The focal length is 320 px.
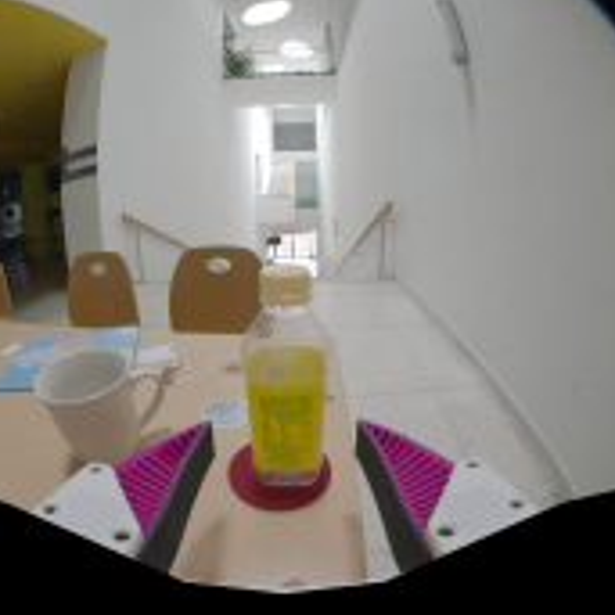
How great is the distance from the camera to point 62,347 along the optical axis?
0.481 metres

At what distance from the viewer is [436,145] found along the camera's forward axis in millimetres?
2670

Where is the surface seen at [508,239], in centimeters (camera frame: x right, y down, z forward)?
(136.5, -45.5, 176.3)

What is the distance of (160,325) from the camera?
2.834 m

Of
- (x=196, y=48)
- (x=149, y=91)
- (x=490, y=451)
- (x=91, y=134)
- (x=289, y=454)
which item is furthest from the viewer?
(x=196, y=48)

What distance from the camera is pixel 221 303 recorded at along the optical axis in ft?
3.716

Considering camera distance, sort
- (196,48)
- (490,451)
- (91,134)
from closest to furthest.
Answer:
(490,451) < (91,134) < (196,48)

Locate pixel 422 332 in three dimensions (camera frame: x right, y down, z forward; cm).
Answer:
(105.8, 22.7, 275.2)

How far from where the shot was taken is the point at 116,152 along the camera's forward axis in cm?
302.6

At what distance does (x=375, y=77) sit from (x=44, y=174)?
8.066 metres

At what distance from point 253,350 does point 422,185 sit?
3.493m

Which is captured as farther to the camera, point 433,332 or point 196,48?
point 196,48

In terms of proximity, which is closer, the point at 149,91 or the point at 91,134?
the point at 91,134

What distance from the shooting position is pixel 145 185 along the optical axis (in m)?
3.804

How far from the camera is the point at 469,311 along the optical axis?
7.705 feet

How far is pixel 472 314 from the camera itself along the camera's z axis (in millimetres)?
2287

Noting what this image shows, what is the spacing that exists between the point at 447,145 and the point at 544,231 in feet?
5.085

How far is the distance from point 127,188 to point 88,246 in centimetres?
92.9

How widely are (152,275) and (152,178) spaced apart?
1.474 metres

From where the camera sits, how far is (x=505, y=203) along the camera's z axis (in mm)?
1755

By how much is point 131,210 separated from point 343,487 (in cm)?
431.5

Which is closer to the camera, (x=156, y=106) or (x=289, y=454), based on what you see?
(x=289, y=454)

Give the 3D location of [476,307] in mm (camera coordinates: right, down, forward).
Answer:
(1339, -1, 2233)
